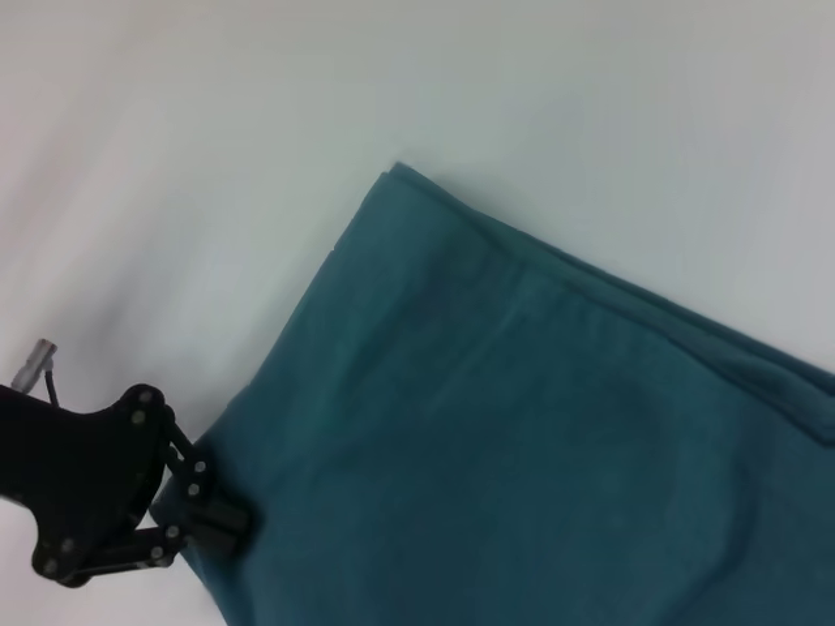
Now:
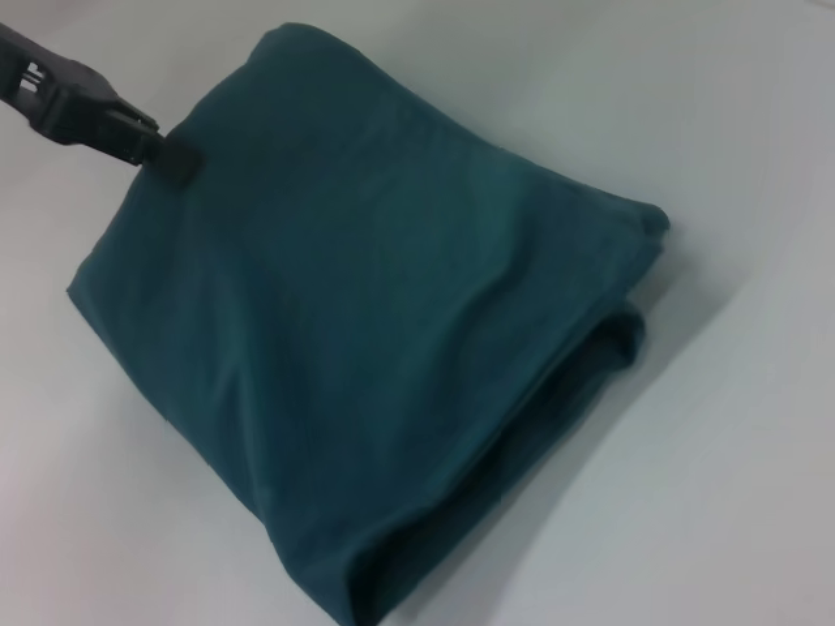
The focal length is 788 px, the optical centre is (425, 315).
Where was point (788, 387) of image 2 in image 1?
[771, 269]
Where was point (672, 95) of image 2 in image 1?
out of view
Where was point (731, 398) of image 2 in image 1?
[714, 290]
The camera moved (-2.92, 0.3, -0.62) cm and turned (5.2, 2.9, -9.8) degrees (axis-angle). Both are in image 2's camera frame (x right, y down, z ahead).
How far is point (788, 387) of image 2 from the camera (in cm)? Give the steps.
Match in image 1: (771, 269)
Lens distortion: small
With the camera's turn undone = (771, 269) rotated by (-5.2, -2.9, 9.8) degrees = (722, 396)
Shift in x = 722 - 788 = -66 px
Pixels from centre = 722 - 425 = 297 px
Depth = (focal length * move right - pixels from centre * move ahead) / shift = (788 * (-2.92) - 297 * (-0.62)) / (-66) = (-2300.96 - (-184.14)) / (-66) = -2116.82 / (-66) = 32.1 cm
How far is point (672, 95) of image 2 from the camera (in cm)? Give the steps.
Match in image 1: out of view, so can't triangulate
Estimated depth ~ 41.7 cm
